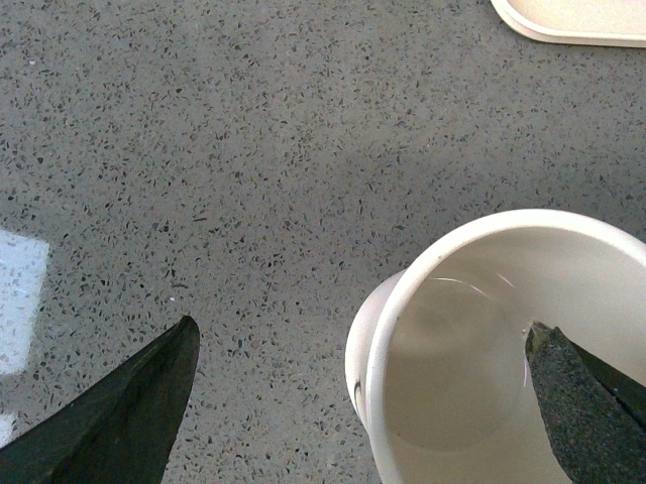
Operator: i need the depth for the spot at pixel (x=22, y=36)
Answer in centimetres.
Robot: 19.8 centimetres
Operator: 41 centimetres — is the spot at pixel (x=353, y=424) closer than that to the camera?
Robot: Yes
Operator: Estimate depth: the spot at pixel (x=258, y=307). Answer in centimetres.
Robot: 17.6 centimetres
Operator: What's farther from the viewpoint: the spot at pixel (x=537, y=135) or the spot at pixel (x=106, y=405)?
Robot: The spot at pixel (x=537, y=135)
Operator: If you stretched a string from the spot at pixel (x=537, y=135) straight to the spot at pixel (x=472, y=331), how long would it be? Answer in centimetres.
Robot: 10.5 centimetres
Operator: What's the depth to the spot at pixel (x=472, y=331)? Answer in centimetres.
Robot: 17.9 centimetres
Operator: What depth does the camera see the spot at pixel (x=300, y=319) at? Answer in centimetres.
Robot: 17.6 centimetres
Operator: distance from the spot at pixel (x=300, y=319) to the spot at pixel (x=353, y=424)? Answer in centimetres.
Robot: 4.9 centimetres
